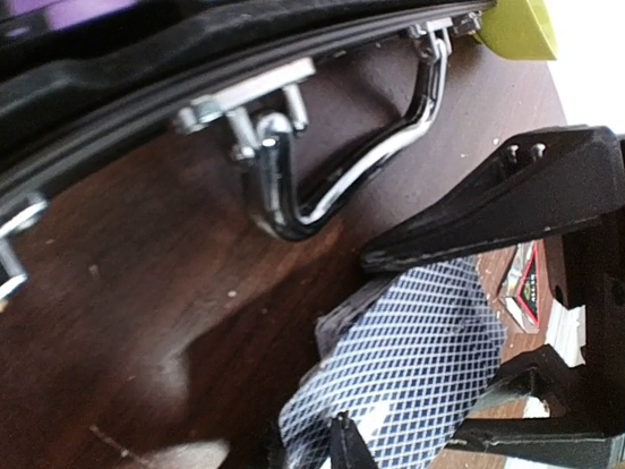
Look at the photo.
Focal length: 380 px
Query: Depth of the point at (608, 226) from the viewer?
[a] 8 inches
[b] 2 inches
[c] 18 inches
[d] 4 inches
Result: d
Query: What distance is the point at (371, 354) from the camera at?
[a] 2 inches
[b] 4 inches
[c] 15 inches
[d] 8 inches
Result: b
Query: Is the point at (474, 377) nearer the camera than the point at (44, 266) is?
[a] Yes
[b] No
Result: b
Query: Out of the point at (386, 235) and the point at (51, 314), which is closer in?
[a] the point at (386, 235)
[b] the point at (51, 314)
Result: b
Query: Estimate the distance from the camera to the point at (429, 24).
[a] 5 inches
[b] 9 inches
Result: a
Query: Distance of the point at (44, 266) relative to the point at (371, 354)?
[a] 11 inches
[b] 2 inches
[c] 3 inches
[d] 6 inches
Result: c
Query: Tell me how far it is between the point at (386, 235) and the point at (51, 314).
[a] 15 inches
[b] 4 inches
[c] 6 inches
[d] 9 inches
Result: b
